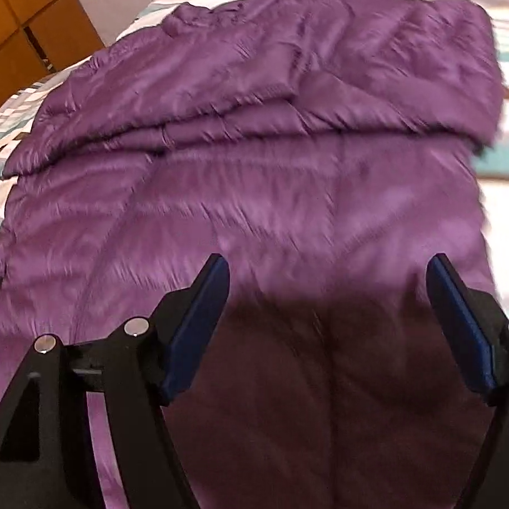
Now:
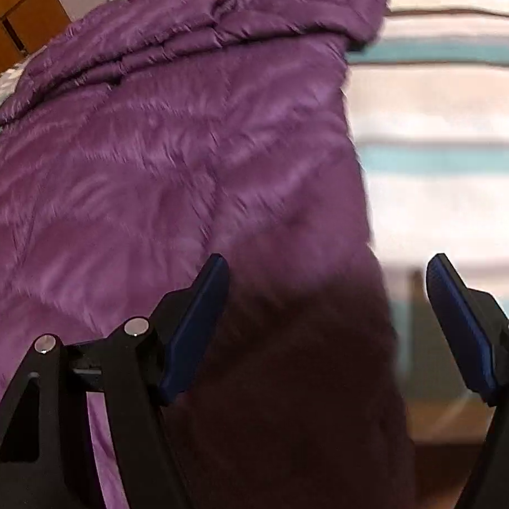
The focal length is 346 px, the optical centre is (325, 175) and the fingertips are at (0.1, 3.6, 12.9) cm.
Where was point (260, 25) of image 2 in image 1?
[363, 114]
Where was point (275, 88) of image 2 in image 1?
[402, 224]
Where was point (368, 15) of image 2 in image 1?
[491, 109]
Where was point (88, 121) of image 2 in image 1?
[127, 212]
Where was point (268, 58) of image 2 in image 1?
[380, 168]
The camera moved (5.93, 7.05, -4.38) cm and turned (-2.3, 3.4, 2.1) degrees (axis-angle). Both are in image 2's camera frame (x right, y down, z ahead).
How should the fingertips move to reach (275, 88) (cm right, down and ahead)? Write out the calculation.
Match in image 1: (402, 224)
Lens distortion: small
Without the rotation = (402, 224) rotated by (2.3, -3.4, -2.1) degrees = (382, 207)
Disparity in y = 207 - 88 = 119 px
Pixels from centre = 207 - 175 = 32 px
Depth = (focal length * move down - pixels from centre * move ahead) / disparity = (346 * 7.05 - 32 * (-4.38)) / 119 = (2439.3 - (-140.16)) / 119 = 2579.46 / 119 = 21.7 cm
Right of the camera: about -3.2 cm
Down from the camera: about -5.6 cm
Offset = (right, down, depth) - fingertips = (-3.2, -5.6, 21.7) - (0.1, 3.6, 12.9) = (-3.3, -9.2, 8.8) cm
Would the fingertips close on that exact spot? no
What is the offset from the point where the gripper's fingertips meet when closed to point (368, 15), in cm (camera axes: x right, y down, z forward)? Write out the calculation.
Match in image 1: (491, 109)
Lens distortion: too large to triangulate
Estimated depth: about 24.8 cm
Right of the camera: about 3.4 cm
Down from the camera: about -12.4 cm
Offset = (right, down, depth) - fingertips = (3.4, -12.4, 24.8) - (0.1, 3.6, 12.9) = (3.3, -16.0, 11.9) cm
Would the fingertips close on that exact spot? no
